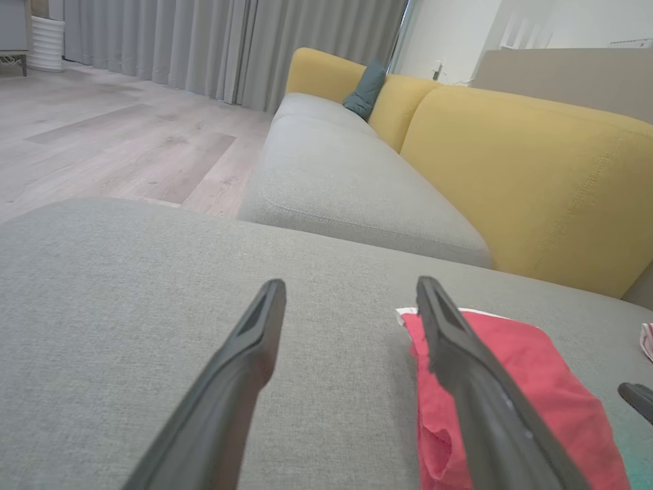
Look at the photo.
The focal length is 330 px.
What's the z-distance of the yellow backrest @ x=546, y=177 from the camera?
Around 0.68 metres.
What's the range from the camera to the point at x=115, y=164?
Maybe 1.44 metres.
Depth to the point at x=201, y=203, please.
Around 1.34 metres.
